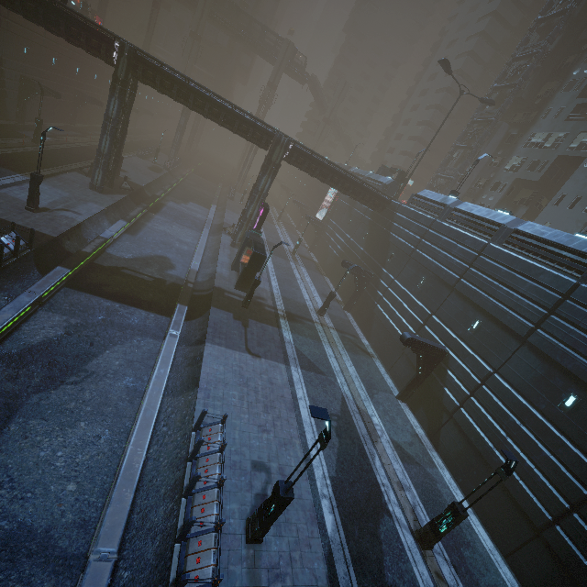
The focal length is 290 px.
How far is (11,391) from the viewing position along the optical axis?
35.2 ft

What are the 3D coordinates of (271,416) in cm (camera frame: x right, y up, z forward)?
(-107, -589, 1402)

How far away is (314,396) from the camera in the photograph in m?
16.8

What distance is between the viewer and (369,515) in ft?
39.5

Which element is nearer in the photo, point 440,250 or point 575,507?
point 575,507

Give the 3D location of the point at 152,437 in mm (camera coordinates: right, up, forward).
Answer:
(-5584, -5729, 11641)

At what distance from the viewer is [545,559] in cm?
1222

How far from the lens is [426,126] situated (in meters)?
56.1

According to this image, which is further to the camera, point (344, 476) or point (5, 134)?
point (5, 134)

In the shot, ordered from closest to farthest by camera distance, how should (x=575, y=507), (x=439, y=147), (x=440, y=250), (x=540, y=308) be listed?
(x=575, y=507), (x=540, y=308), (x=440, y=250), (x=439, y=147)

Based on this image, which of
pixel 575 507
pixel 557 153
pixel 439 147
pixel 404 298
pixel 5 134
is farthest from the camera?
pixel 439 147

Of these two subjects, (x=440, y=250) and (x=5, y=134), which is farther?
(x=5, y=134)

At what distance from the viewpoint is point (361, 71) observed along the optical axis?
76.5 metres

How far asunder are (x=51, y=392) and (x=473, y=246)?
24.6 metres

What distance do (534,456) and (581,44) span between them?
1836 inches

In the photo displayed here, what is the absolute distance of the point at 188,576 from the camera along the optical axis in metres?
6.93

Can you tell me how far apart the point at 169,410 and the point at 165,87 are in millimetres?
25151

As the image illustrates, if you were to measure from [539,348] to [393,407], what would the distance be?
8995 millimetres

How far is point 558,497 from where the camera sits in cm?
1235

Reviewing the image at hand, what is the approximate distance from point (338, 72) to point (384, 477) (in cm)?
9081

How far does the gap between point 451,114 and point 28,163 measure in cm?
6567

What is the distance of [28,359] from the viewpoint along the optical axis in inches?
472

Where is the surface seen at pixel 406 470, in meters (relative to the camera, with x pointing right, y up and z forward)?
(5.91, -9.21, 15.30)
